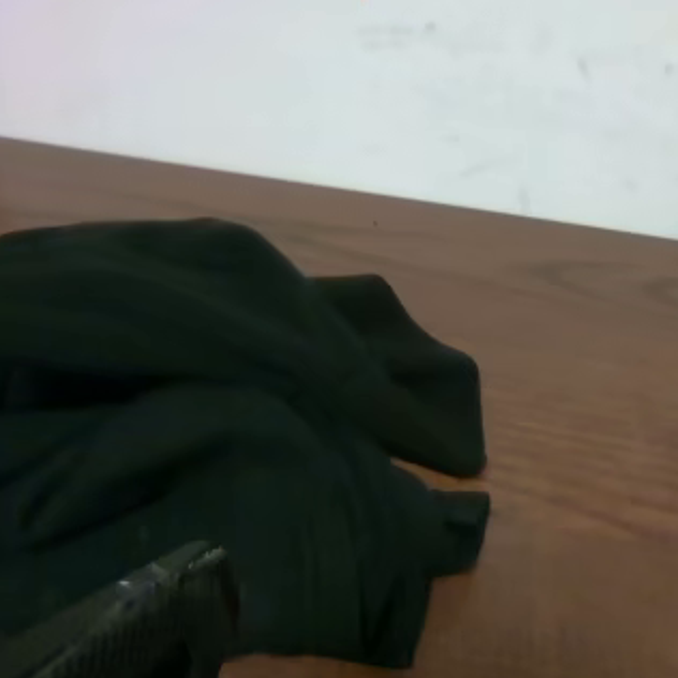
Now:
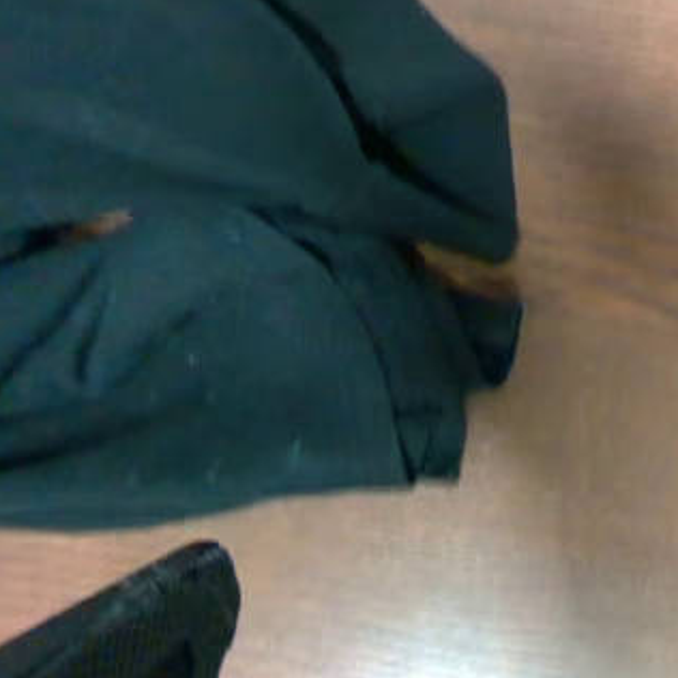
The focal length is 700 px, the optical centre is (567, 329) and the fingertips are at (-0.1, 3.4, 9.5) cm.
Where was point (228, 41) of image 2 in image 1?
[274, 279]
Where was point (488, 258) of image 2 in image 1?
[458, 474]
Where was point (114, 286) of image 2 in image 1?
[106, 435]
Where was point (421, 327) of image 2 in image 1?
[397, 503]
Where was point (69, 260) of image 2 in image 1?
[74, 416]
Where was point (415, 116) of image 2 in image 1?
[404, 375]
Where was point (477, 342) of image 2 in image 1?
[449, 518]
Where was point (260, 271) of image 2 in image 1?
[256, 425]
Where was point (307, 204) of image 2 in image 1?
[313, 383]
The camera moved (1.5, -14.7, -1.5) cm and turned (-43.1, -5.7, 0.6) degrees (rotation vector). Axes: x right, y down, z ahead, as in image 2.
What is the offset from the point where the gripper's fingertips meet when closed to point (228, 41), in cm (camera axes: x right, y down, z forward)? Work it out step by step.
In image 1: (274, 279)
Lens distortion: small
Without the rotation = (274, 279) rotated by (43.1, 5.7, -0.6) degrees = (241, -400)
Disparity in y = -400 - 41 = -441 px
Pixels from centre = -400 - 329 = -729 px
Depth = (focal length * move down - pixels from centre * move ahead) / disparity = (700 * (-14.7) - (-729) * (-1.5)) / (-441) = (-10290 - 1093.5) / (-441) = -11383.5 / (-441) = 25.8 cm
Right of the camera: about -12.7 cm
Down from the camera: about -10.8 cm
From the fingertips = (right, down, depth) - fingertips = (-12.7, -10.8, 25.8) - (-0.1, 3.4, 9.5) = (-12.6, -14.2, 16.3) cm
Between the fingers? no
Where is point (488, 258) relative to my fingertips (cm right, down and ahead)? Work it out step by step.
In image 1: (458, 474)
Lens distortion: small
Without the rotation = (458, 474) rotated by (43.1, 5.7, -0.6) degrees = (520, -96)
Disparity in y = -96 - 258 = -354 px
Pixels from centre = -96 - 329 = -425 px
Depth = (focal length * move down - pixels from centre * move ahead) / disparity = (700 * (-14.7) - (-425) * (-1.5)) / (-354) = (-10290 - 637.5) / (-354) = -10927.5 / (-354) = 30.9 cm
Right of the camera = (x - centre x) * depth / focal length = (488 - 567) * 30.9 / 700 = -3.5 cm
Down from the camera = (y - centre y) * depth / focal length = (258 - 329) * 30.9 / 700 = -3.1 cm
From the fingertips = (right, down, depth) - fingertips = (-3.5, -3.1, 30.9) - (-0.1, 3.4, 9.5) = (-3.4, -6.5, 21.4) cm
Between the fingers? no
